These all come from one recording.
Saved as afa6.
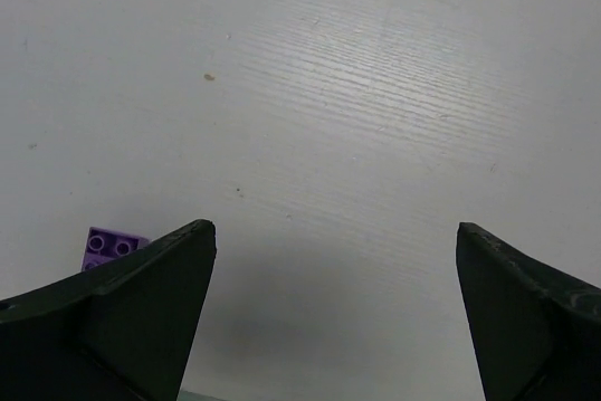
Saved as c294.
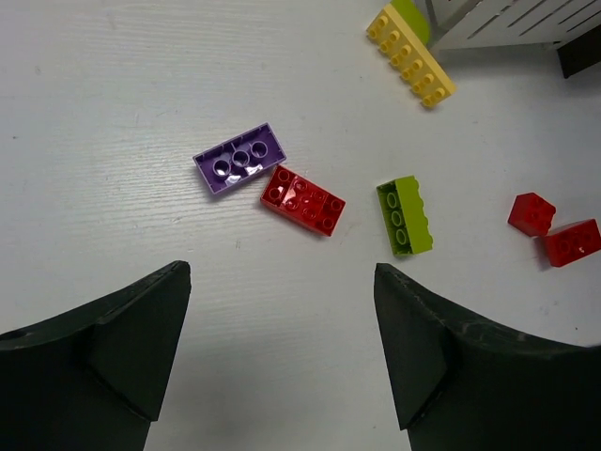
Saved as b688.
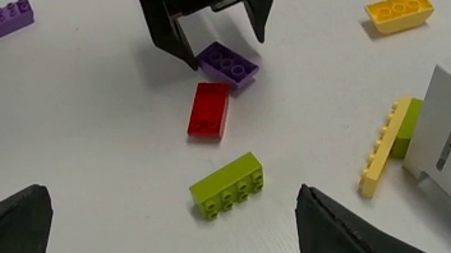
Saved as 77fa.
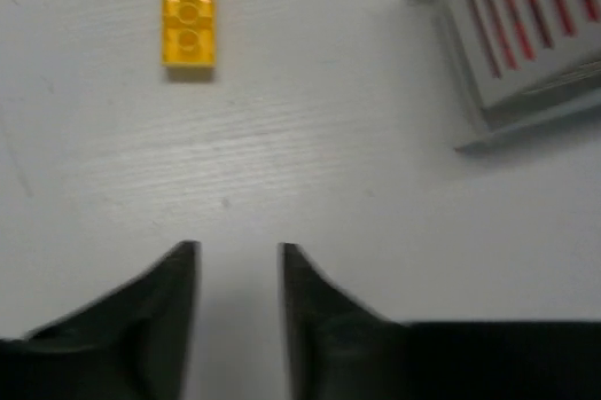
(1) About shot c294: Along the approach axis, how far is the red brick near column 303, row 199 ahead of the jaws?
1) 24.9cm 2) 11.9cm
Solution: 2)
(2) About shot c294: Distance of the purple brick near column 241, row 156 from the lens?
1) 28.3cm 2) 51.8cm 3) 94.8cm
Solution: 1)
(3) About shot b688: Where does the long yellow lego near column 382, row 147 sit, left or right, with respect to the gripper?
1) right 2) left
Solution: 1)
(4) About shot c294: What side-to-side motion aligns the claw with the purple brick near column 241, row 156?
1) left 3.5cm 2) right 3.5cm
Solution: 1)
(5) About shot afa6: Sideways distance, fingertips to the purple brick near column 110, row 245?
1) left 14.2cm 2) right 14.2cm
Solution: 1)
